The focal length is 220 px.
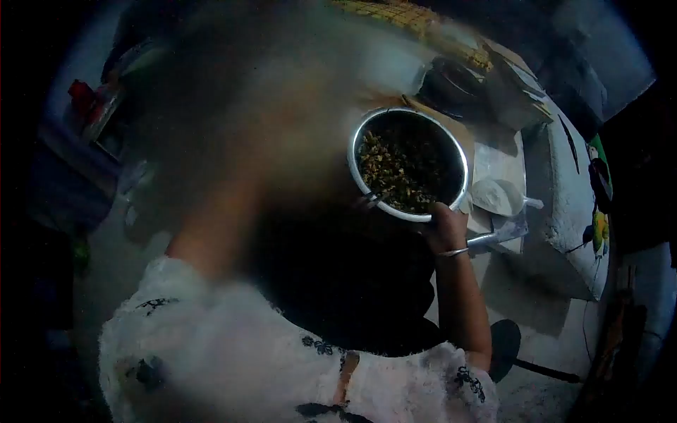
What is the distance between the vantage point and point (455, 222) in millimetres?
471

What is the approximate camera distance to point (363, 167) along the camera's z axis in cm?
40.0

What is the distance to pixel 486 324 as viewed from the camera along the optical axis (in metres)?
0.29

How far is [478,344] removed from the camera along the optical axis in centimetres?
27.8

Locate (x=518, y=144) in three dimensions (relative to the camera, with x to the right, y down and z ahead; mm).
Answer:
(631, -285, 630)

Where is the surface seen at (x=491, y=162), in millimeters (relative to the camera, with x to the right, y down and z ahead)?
(434, -178, 579)

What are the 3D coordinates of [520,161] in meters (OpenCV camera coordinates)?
(0.607, -0.212, 0.610)

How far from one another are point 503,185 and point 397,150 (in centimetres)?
35.1

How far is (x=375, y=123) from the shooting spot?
1.564 ft

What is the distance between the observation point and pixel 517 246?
0.52 metres

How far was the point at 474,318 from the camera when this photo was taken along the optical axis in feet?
0.95

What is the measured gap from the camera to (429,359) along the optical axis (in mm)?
206

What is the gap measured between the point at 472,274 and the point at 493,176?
0.40m

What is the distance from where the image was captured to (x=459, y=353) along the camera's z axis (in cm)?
20.9
